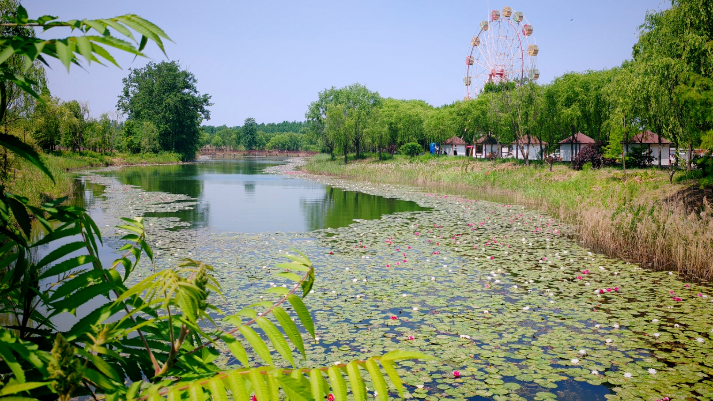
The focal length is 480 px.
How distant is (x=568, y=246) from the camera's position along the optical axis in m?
11.6

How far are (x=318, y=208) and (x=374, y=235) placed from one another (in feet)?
21.9

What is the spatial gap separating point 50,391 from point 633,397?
16.3ft

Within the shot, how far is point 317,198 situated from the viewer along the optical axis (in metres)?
23.4

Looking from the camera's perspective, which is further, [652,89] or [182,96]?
[182,96]

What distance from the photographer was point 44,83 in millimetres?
15997

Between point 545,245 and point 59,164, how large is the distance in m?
33.4

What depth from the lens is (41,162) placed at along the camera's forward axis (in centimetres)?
150

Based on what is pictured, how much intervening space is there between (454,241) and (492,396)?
793cm

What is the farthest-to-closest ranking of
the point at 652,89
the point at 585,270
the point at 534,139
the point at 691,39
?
the point at 534,139
the point at 652,89
the point at 691,39
the point at 585,270

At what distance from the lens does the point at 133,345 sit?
1.85m

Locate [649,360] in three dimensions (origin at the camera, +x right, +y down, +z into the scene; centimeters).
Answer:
(336, 183, 542)

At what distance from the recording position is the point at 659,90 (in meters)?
16.4

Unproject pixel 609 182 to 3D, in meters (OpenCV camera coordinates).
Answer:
(10.89, -0.77, 20.26)

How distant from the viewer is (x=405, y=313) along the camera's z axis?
23.0ft

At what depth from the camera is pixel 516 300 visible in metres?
7.57

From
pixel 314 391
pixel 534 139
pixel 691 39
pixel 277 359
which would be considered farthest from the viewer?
pixel 534 139

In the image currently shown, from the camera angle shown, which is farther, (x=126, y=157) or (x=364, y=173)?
(x=126, y=157)

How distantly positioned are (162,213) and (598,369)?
1579cm

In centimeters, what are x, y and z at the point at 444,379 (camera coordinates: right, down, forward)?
(93, 189, 505)

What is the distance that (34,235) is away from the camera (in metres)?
12.6

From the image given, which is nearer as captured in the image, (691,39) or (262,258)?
(262,258)

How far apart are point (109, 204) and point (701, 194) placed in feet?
66.8
